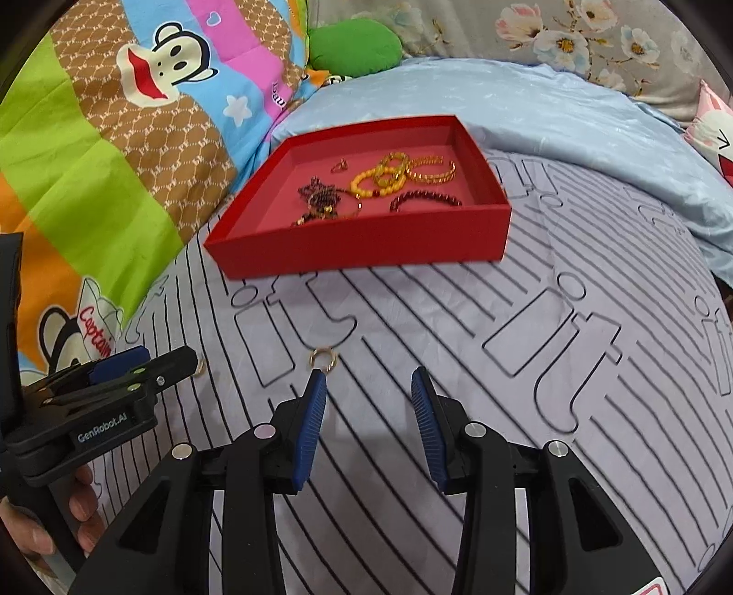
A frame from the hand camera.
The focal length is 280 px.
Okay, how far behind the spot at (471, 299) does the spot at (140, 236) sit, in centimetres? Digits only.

8.2

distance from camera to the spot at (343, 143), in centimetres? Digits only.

35.0

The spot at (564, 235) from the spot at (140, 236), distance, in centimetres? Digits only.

47.0

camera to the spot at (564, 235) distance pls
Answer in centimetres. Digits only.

20.4

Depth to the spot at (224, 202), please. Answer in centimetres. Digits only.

37.6

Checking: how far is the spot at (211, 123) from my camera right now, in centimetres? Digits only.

31.3

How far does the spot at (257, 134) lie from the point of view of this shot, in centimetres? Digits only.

40.3

